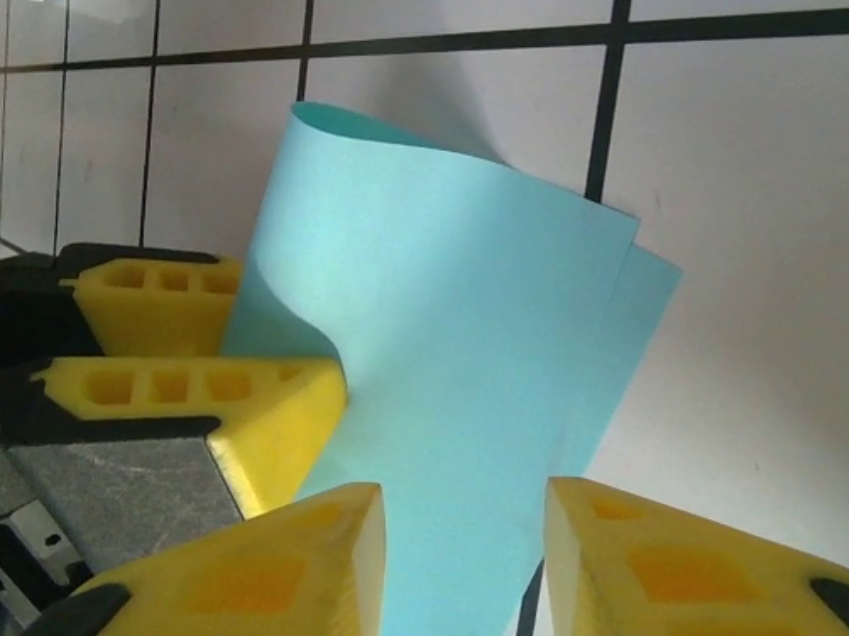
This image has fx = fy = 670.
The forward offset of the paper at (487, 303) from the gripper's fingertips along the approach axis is 2.3in.
